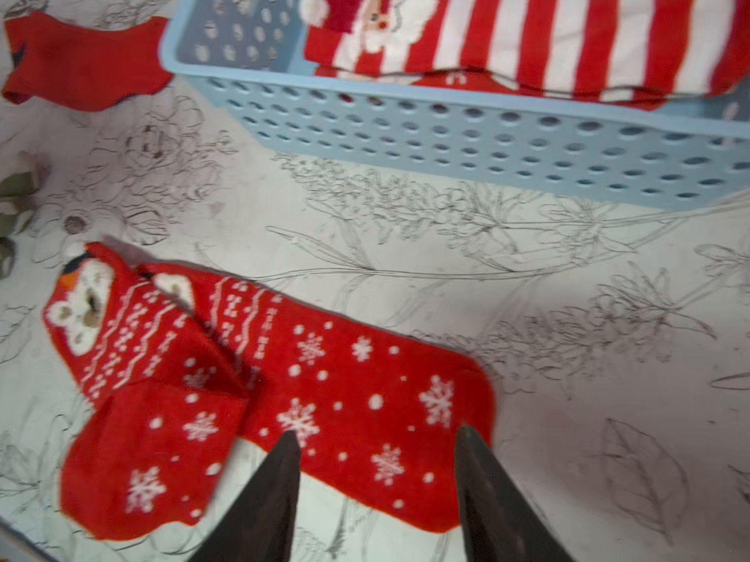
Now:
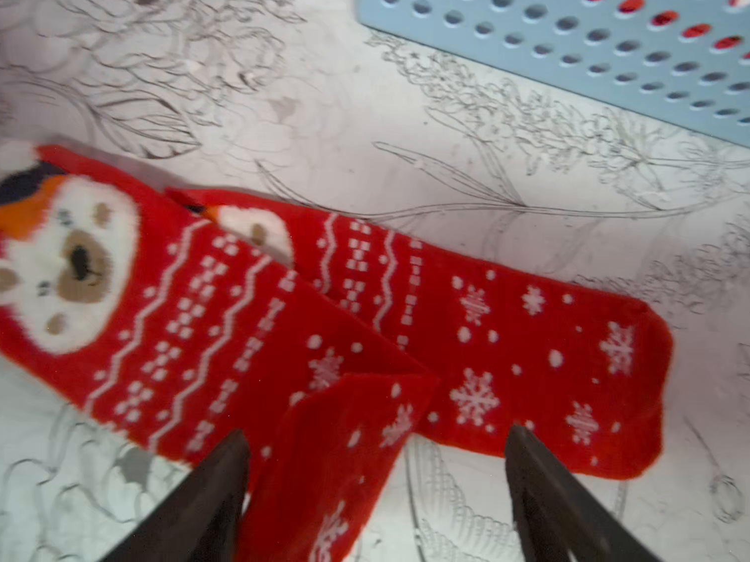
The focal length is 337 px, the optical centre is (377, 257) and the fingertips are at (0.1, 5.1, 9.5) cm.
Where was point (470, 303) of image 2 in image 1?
[307, 347]
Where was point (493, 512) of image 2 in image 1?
[313, 527]
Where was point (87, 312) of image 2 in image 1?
[91, 332]
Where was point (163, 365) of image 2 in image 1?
[112, 366]
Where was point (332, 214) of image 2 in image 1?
[225, 277]
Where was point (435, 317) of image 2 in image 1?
[277, 355]
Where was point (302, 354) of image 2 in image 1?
[181, 370]
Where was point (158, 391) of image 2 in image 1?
[107, 381]
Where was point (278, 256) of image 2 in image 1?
[184, 305]
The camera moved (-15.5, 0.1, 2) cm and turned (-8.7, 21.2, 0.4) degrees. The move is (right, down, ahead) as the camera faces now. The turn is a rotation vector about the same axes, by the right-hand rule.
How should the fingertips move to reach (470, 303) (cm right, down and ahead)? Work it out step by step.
Match in image 1: (307, 347)
Lens distortion: small
Without the rotation = (307, 347) rotated by (8.7, -21.2, -0.4) degrees = (164, 304)
Shift in x = 164 - 470 = -306 px
Pixels from centre = 164 - 377 = -213 px
Depth = (focal length × move right - pixels from centre × move ahead) / shift = (337 × (-15.5) - (-213) × 2) / (-306) = (-5223.5 - (-426)) / (-306) = -4797.5 / (-306) = 15.7 cm
Right of the camera = (x - centre x) × depth / focal length = (470 - 377) × 15.7 / 337 = 4.3 cm
Down from the camera = (y - centre y) × depth / focal length = (303 - 257) × 15.7 / 337 = 2.1 cm
Offset = (right, down, depth) - fingertips = (4.3, 2.1, 15.7) - (0.1, 5.1, 9.5) = (4.2, -3.0, 6.2) cm
Between the fingers? no
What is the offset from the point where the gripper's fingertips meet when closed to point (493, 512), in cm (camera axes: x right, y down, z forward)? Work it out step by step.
Match in image 1: (313, 527)
Lens distortion: small
Without the rotation = (313, 527) rotated by (8.7, -21.2, -0.4) degrees = (185, 483)
Shift in x = 185 - 493 = -308 px
Pixels from centre = 185 - 377 = -192 px
Depth = (focal length × move right - pixels from centre × move ahead) / shift = (337 × (-15.5) - (-192) × 2) / (-308) = (-5223.5 - (-384)) / (-308) = -4839.5 / (-308) = 15.7 cm
Right of the camera ≈ 5.4 cm
Down from the camera ≈ 11.1 cm
Offset = (right, down, depth) - fingertips = (5.4, 11.1, 15.7) - (0.1, 5.1, 9.5) = (5.3, 6.0, 6.2) cm
Between the fingers? no
